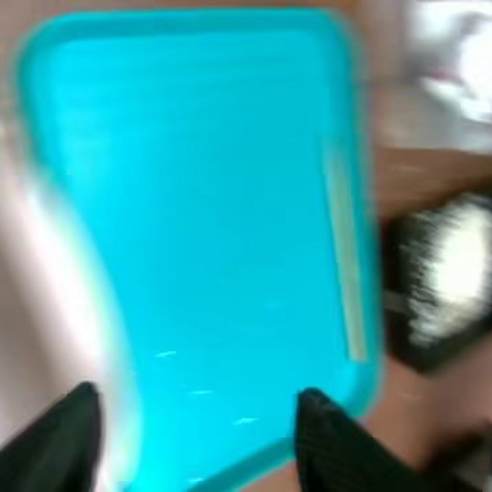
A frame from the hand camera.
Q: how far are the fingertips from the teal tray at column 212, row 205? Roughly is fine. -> about 29 cm
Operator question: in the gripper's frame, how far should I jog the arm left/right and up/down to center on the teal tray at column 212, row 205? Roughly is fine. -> right by 1 cm, down by 6 cm
